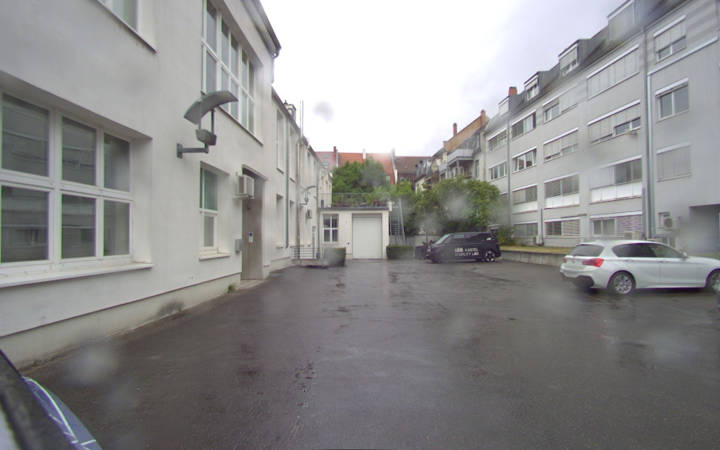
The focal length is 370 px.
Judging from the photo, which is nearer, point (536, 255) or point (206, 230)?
point (206, 230)

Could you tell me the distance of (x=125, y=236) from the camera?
21.3 ft

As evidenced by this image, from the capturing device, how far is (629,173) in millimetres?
22166

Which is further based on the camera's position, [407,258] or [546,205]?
[546,205]

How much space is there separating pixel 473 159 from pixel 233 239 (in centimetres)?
3882

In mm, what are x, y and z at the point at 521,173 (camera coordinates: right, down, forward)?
(15051, -4426, 33645)

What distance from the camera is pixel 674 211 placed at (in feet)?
61.5

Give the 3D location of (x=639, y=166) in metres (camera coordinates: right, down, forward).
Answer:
(15.98, -3.12, 20.95)

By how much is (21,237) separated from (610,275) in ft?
44.4

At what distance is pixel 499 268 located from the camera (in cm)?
1931

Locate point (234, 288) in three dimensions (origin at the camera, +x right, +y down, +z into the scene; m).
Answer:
(-3.26, 1.70, 10.15)

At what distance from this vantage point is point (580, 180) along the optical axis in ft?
100

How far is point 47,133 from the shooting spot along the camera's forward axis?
4.80 m

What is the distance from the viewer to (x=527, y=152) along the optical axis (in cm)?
3275

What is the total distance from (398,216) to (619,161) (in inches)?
785

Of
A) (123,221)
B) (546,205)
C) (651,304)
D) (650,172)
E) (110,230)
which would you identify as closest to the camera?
(123,221)

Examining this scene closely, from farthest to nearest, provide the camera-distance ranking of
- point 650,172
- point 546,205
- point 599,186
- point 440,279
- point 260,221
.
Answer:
point 546,205, point 599,186, point 650,172, point 440,279, point 260,221

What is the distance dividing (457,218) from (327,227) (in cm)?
1320

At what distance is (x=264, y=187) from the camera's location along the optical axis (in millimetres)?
13320

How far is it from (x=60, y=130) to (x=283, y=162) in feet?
45.6

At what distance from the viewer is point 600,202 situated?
23821 mm

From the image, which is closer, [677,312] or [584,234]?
[677,312]

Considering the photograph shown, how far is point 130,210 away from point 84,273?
5.95 ft
